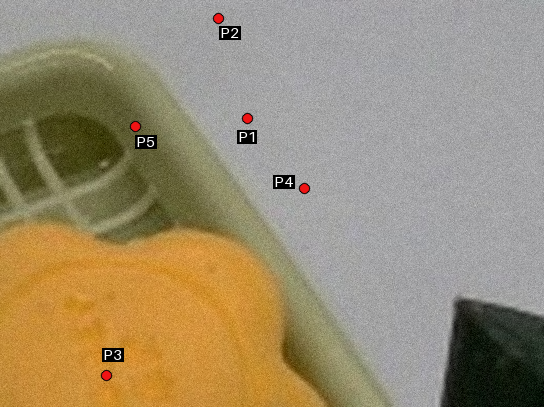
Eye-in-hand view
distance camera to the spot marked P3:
5 inches
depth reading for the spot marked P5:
7 inches
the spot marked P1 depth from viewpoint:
9 inches
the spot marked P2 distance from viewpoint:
9 inches
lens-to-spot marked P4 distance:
8 inches
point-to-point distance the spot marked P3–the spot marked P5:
3 inches
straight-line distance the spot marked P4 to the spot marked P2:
2 inches
